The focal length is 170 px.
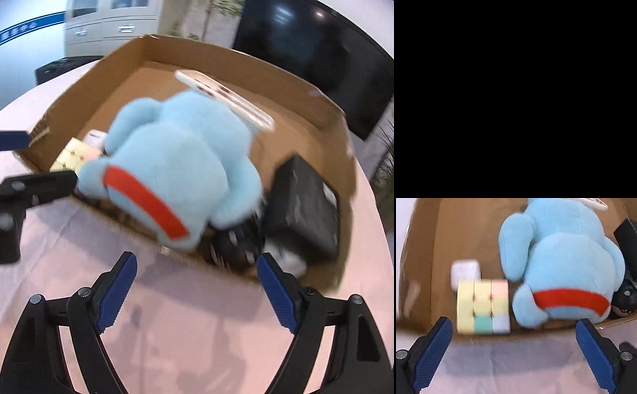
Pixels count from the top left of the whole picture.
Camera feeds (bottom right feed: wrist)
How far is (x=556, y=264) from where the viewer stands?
0.166 m

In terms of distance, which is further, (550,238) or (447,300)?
(447,300)

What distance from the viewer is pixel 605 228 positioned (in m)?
0.270

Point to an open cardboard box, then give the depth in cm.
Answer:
[422, 238], 19.8 cm

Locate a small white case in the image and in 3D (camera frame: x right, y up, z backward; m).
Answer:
[465,271], at (-0.066, 0.032, -0.218)

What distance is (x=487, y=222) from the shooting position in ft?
0.822

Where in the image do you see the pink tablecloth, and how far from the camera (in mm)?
(512, 376), 204 mm

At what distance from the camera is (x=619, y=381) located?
5.5 cm

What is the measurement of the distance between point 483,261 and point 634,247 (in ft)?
0.776

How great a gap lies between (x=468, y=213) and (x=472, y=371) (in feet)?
0.785

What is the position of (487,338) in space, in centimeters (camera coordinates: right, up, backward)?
(-2.7, -4.1, -16.0)

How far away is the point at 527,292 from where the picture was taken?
0.571 ft

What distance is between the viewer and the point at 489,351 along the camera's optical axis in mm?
218

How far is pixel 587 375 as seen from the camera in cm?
20.9

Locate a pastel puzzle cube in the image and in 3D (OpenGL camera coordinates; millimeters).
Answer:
(484,307), at (-33, -12, -179)

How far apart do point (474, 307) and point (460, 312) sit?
15 millimetres

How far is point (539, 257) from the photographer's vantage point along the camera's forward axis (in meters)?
0.179

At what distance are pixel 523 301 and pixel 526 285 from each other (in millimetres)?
18

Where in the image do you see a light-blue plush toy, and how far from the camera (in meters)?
[562, 255], 0.165 meters

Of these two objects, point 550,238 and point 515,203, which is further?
point 515,203

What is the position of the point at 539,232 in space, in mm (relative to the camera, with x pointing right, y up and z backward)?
(27, 73, -190)

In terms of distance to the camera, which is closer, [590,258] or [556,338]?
[590,258]
